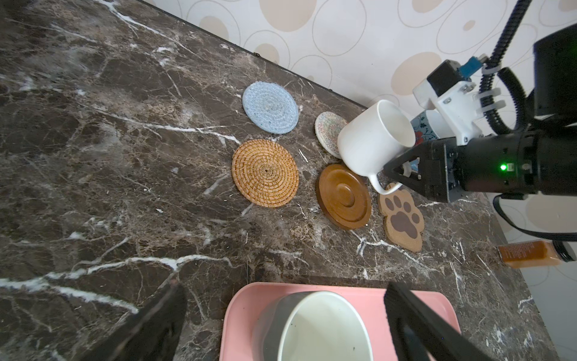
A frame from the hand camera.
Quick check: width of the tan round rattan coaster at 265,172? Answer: ~10.4 centimeters
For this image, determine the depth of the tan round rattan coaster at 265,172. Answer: ~30.2 centimeters
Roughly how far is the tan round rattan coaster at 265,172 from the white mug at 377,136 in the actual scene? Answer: ~17.0 centimeters
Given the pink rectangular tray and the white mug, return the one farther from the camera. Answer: the white mug
